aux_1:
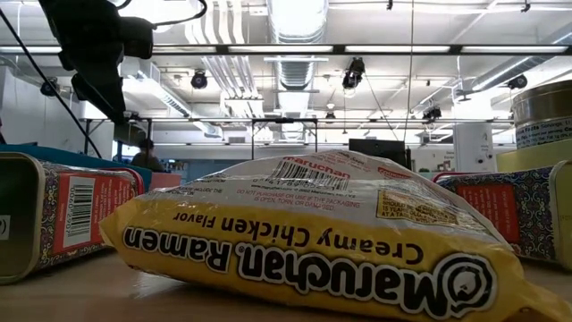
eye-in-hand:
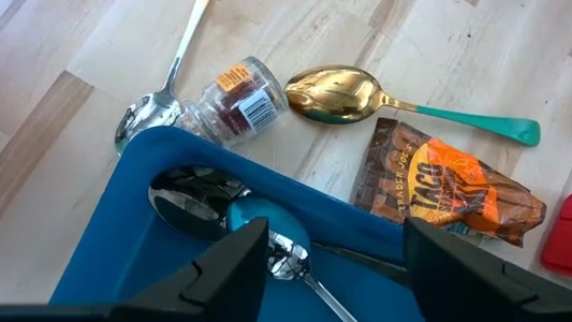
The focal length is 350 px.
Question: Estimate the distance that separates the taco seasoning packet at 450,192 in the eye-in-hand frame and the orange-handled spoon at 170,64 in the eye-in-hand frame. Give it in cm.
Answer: roughly 20.5 cm

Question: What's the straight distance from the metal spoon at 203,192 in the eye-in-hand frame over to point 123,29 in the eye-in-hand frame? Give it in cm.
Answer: roughly 13.3 cm

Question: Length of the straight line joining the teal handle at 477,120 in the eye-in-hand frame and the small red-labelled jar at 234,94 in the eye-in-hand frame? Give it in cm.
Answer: roughly 17.3 cm

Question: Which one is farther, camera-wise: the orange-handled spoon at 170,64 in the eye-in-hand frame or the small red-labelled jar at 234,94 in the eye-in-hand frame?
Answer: the orange-handled spoon

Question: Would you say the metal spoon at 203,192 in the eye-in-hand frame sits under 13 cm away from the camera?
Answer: no

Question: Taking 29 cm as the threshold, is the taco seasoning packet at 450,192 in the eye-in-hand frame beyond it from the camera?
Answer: no

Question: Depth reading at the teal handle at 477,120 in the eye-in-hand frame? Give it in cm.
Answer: roughly 24.4 cm

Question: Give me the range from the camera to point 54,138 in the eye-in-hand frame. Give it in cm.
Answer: roughly 22.6 cm

